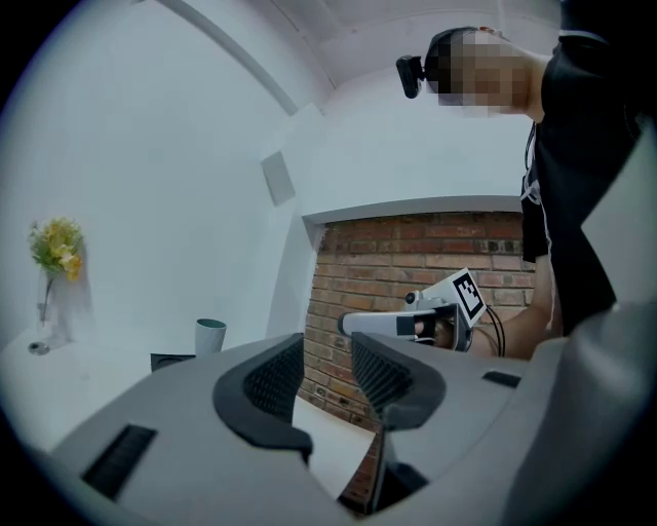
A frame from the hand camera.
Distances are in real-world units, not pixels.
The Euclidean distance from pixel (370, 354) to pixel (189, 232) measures 62.5 centimeters.
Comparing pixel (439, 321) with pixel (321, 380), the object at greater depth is pixel (321, 380).
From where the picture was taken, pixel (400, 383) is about 6.2 centimeters away.
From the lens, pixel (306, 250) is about 71.7 centimeters away.
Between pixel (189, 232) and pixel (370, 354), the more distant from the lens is pixel (189, 232).
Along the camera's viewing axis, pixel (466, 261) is 42.9 centimeters out.
